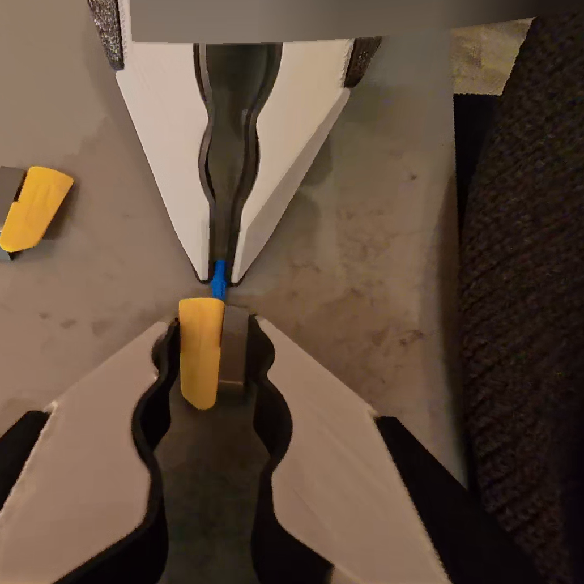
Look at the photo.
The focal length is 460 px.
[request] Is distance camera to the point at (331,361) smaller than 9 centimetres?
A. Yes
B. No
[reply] B
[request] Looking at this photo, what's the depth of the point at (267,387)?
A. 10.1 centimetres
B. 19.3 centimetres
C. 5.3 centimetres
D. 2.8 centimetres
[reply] A
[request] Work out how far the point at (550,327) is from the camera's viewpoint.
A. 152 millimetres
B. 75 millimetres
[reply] A
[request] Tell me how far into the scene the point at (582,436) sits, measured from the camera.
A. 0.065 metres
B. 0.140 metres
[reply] B
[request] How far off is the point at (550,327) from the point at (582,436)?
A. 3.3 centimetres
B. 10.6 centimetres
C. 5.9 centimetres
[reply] A
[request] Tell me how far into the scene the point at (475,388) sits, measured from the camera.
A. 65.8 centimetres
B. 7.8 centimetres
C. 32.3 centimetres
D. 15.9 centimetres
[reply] D
